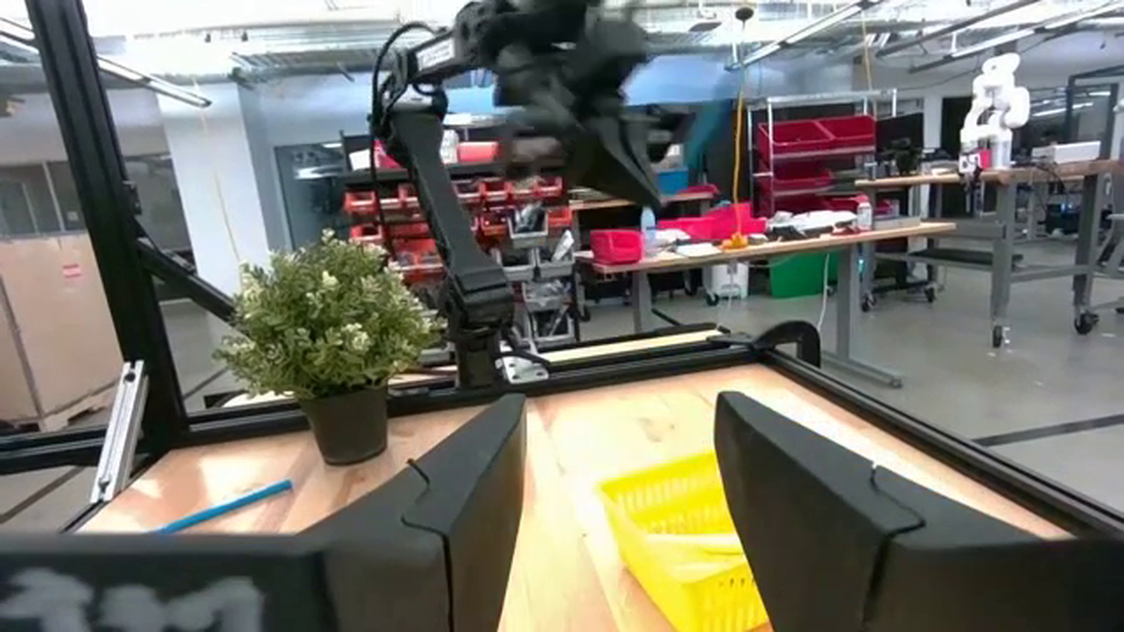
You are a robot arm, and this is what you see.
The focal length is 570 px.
| the yellow basket depth estimate | 38.4 centimetres. |
| lens-to-blue pen distance | 48.2 centimetres. |
| the plant width estimate | 17.7 centimetres. |
| measured depth of the plant | 50.3 centimetres. |
| Euclidean distance the yellow basket seen at x=664, y=501 to the plant seen at x=334, y=325 | 32.1 centimetres. |
